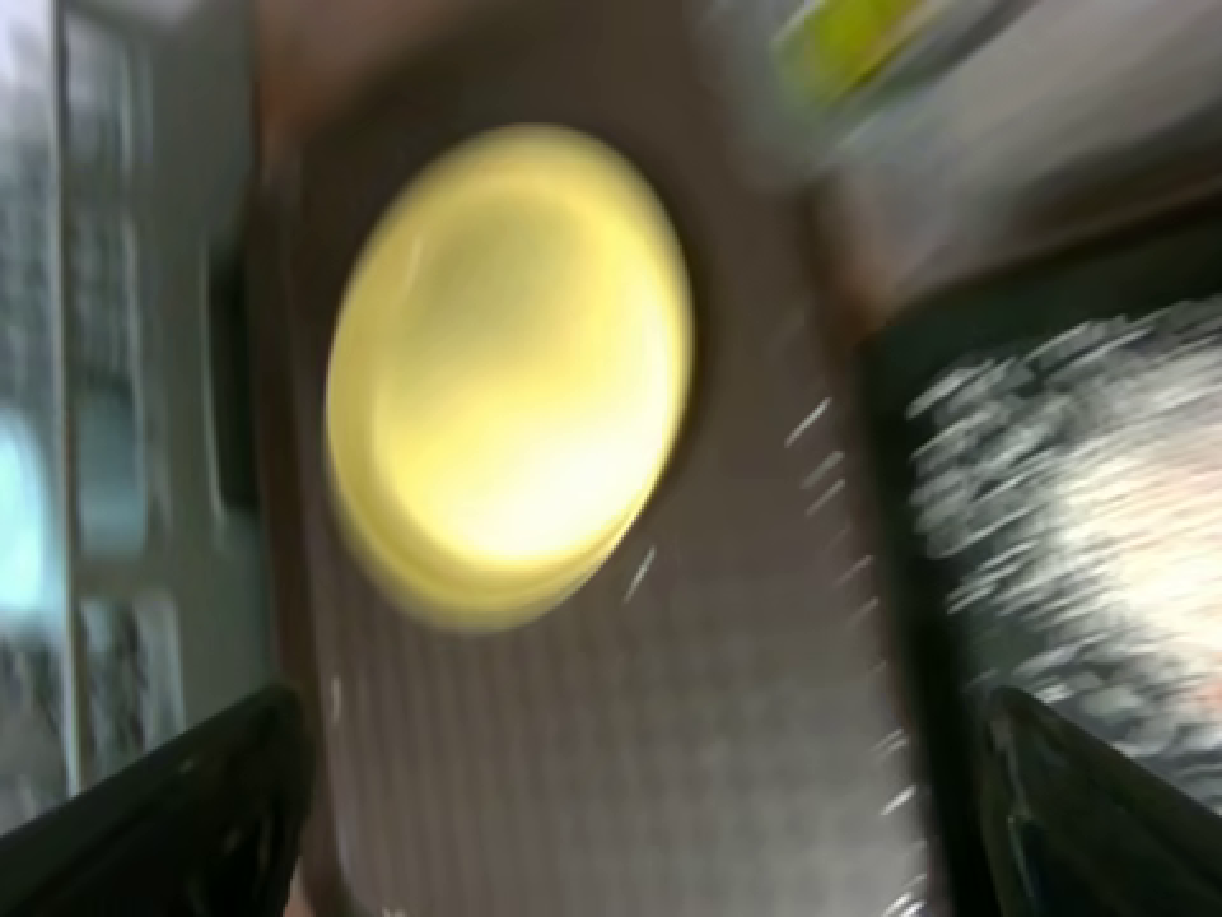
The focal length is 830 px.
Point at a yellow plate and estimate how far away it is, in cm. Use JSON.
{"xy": [515, 327], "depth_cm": 34.2}
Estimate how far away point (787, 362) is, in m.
0.279
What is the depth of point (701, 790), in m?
0.286
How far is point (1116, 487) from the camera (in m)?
0.225
